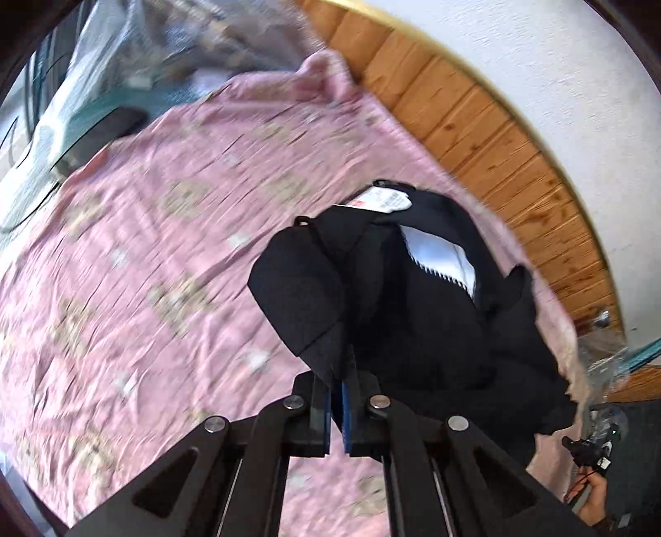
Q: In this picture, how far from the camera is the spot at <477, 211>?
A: The camera is separated from the spot at <477, 211> by 17.3 inches.
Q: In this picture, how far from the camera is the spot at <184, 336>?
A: The spot at <184, 336> is at a depth of 7.4 inches.
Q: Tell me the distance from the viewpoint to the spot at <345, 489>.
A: From the viewpoint of this photo, the spot at <345, 489> is 7.4 inches away.
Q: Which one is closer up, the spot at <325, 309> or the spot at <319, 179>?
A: Of the spot at <319, 179> and the spot at <325, 309>, the one nearer the lens is the spot at <325, 309>.
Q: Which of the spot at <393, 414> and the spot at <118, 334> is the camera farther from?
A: Checking the spot at <393, 414> against the spot at <118, 334>, the farther from the camera turns out to be the spot at <118, 334>.
